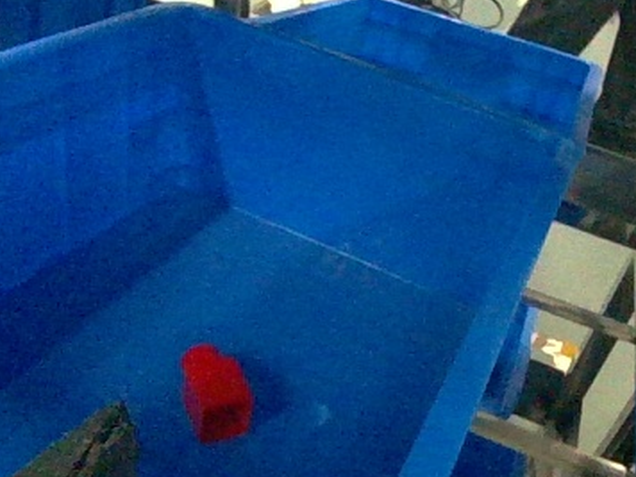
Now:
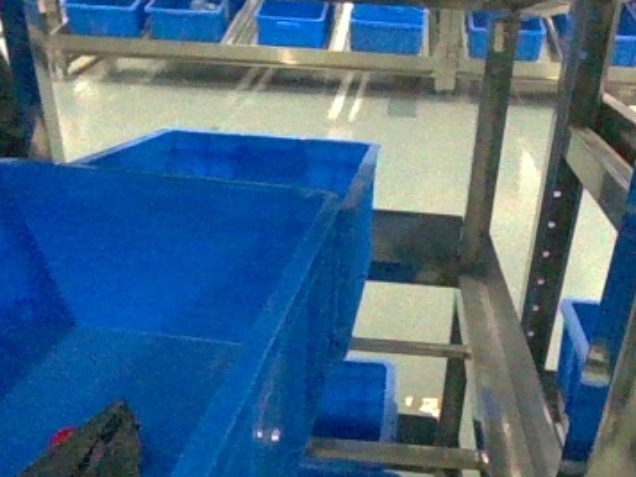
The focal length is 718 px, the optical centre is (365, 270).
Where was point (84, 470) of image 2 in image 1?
on the gripper
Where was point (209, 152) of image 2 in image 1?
[406, 31]
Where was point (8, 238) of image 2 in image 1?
[180, 96]
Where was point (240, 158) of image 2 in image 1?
[438, 45]
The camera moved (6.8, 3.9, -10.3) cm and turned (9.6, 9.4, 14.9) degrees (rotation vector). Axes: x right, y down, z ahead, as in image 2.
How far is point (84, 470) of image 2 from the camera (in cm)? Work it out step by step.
In image 1: it moves with the camera, so can't triangulate
Depth by eye ≈ 8.5 cm
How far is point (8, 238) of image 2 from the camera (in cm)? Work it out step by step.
In image 1: (180, 96)
Lens distortion: small
With the camera's turn undone = (180, 96) rotated by (-9.6, -9.4, -14.9) degrees = (29, 282)
Shift in y = 282 - 238 = 44 px
Pixels from centre = 282 - 270 = 12 px
Depth = (focal length · move down - pixels from centre · move ahead) / shift = (718 · 3.9 - 12 · (-10.3)) / 44 = (2800.2 - (-123.6)) / 44 = 2923.8 / 44 = 66.5 cm
